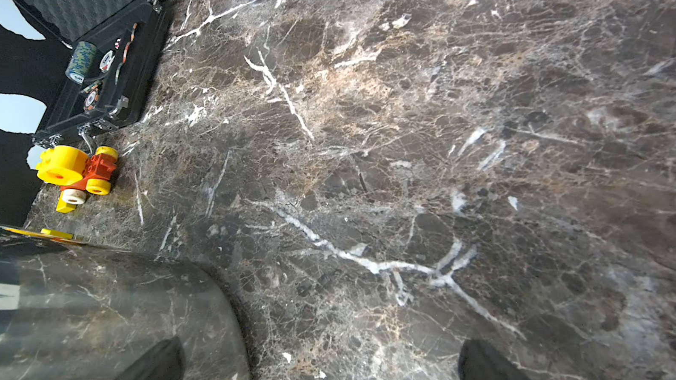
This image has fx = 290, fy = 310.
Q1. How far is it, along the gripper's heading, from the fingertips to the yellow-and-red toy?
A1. 292 mm

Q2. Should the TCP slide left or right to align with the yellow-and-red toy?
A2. Left

